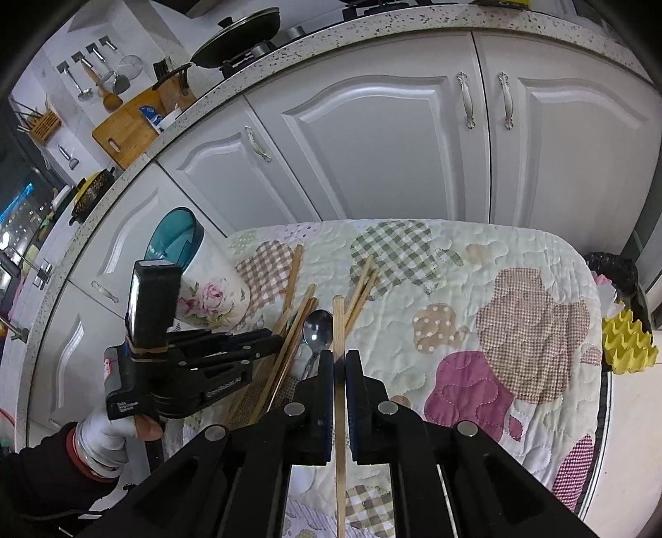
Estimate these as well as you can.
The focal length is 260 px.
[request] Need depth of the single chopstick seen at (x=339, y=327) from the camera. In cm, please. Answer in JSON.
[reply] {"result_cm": 13.8}
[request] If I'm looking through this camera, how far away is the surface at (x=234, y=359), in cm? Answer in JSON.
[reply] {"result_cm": 19.8}
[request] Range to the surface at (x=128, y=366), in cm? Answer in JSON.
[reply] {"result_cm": 12.7}
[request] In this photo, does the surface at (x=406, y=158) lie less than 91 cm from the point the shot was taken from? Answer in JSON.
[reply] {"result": true}
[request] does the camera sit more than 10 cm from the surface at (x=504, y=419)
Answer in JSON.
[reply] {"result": true}
